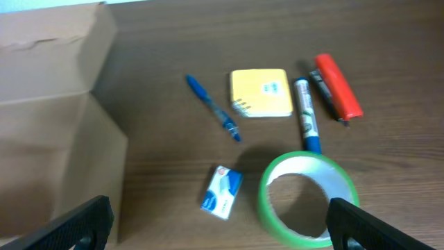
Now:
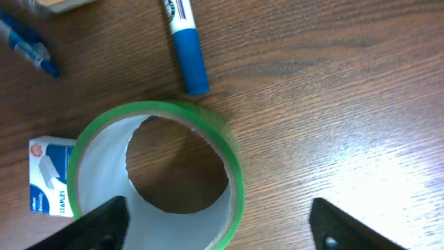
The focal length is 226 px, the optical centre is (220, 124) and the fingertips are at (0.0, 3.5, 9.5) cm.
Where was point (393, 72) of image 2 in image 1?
[426, 183]
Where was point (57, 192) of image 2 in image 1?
[224, 198]
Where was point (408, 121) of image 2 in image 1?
out of view
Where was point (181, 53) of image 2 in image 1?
[310, 146]
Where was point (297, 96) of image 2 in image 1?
[370, 183]
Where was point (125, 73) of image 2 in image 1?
[275, 150]
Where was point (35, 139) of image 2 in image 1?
[220, 166]
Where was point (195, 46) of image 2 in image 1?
[317, 145]
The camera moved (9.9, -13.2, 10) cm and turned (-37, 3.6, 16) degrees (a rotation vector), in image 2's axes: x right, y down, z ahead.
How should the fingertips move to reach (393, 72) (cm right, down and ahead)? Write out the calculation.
Same point in image 1: (426, 183)
Lens distortion: small
Without the rotation = (426, 183) rotated by (37, -3.6, -16) degrees = (413, -31)
Parallax in y = -31 − 72 = -103 px
Pixels from centre = -31 − 124 = -155 px
Depth = (focal length × move down − pixels from centre × move ahead) / parallax = (226 × (-13.2) − (-155) × 10) / (-103) = (-2983.2 − (-1550)) / (-103) = -1433.2 / (-103) = 13.9 cm
Right of the camera ≈ 10.8 cm
Down from the camera ≈ -3.2 cm
Offset = (right, down, depth) − fingertips = (10.8, -3.2, 13.9) − (0.0, 3.5, 9.5) = (10.8, -6.7, 4.4) cm
Between the fingers? no
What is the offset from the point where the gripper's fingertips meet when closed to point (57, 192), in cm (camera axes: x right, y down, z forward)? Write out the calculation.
Same point in image 1: (224, 198)
Lens distortion: small
Without the rotation = (224, 198) rotated by (37, -3.6, -16) degrees = (209, 47)
Parallax in x = 209 − 57 = 152 px
Pixels from centre = 209 − 220 = -11 px
Depth = (focal length × move right − pixels from centre × move ahead) / parallax = (226 × 9.9 − (-11) × 10) / 152 = (2237.4 − (-110)) / 152 = 2347.4 / 152 = 15.4 cm
Right of the camera ≈ -11.2 cm
Down from the camera ≈ 4.8 cm
Offset = (right, down, depth) − fingertips = (-11.2, 4.8, 15.4) − (0.0, 3.5, 9.5) = (-11.2, 1.3, 5.9) cm
Between the fingers? no
